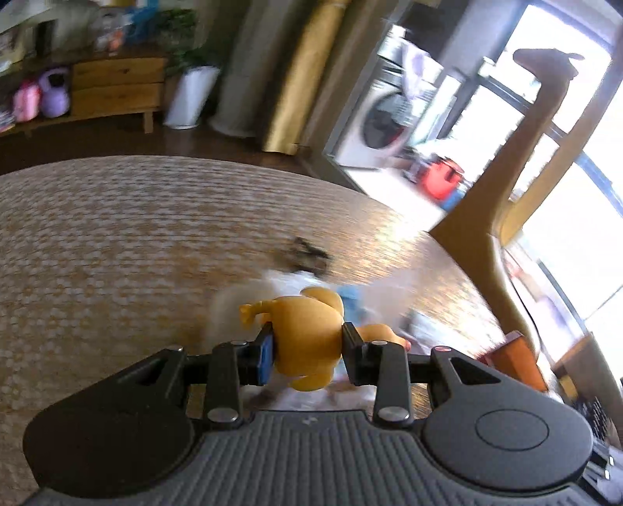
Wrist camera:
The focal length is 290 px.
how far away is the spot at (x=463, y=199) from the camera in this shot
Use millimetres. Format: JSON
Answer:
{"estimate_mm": 835}
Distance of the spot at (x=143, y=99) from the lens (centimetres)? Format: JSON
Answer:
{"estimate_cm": 115.1}
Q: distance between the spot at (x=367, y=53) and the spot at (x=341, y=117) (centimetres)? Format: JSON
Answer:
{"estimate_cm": 40.1}
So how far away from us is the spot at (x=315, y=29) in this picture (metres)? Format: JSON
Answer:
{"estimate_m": 1.096}
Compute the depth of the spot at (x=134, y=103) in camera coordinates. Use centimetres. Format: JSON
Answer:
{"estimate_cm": 113.4}
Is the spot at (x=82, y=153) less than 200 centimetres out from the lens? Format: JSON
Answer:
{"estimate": true}
